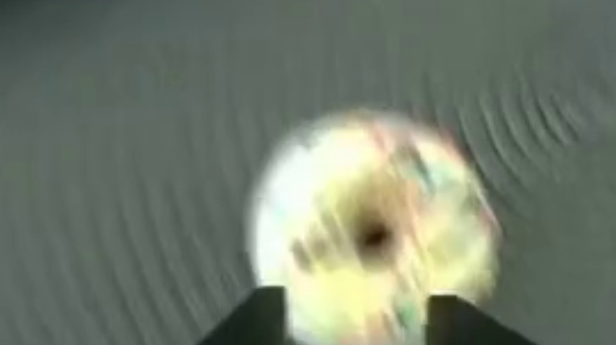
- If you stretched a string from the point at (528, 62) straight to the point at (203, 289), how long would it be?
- About 10.2 cm
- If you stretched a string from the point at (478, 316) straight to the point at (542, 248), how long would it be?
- About 10.5 cm
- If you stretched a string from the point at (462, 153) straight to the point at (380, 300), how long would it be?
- About 5.3 cm
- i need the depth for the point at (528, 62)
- About 19.5 cm
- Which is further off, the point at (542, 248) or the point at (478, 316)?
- The point at (542, 248)
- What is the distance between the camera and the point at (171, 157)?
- About 17.1 cm
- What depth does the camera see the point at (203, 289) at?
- About 17.1 cm
